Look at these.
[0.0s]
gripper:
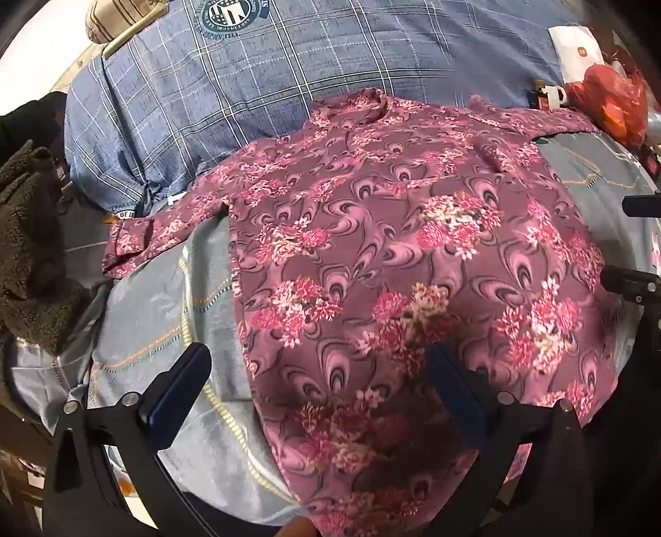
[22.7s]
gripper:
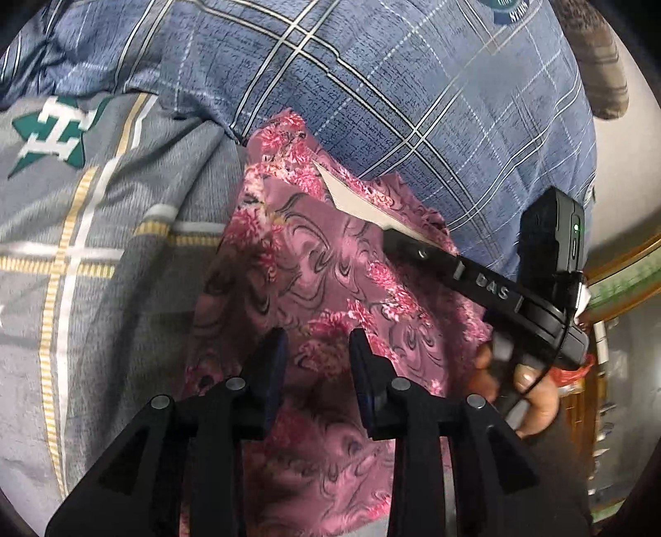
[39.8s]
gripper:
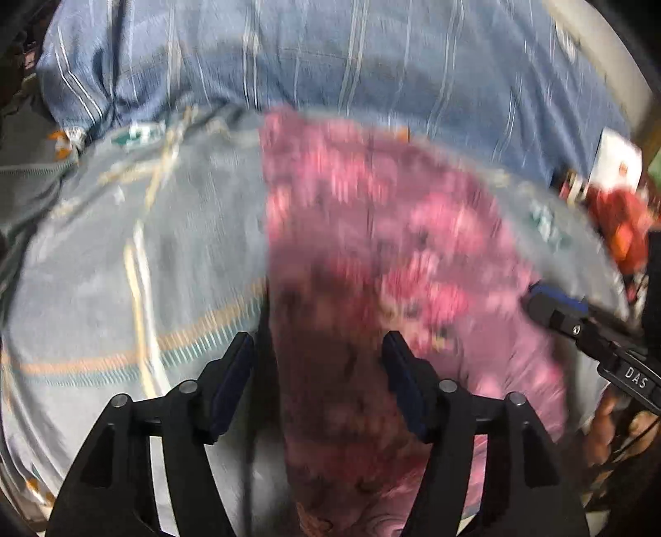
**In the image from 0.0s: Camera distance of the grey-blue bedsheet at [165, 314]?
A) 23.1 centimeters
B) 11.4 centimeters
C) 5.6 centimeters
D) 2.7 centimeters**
A)

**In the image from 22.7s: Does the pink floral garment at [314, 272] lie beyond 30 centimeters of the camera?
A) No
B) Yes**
A)

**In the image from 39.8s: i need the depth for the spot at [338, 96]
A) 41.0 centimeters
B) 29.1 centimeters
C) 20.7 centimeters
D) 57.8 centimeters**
B)

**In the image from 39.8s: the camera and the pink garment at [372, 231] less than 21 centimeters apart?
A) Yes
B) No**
A)

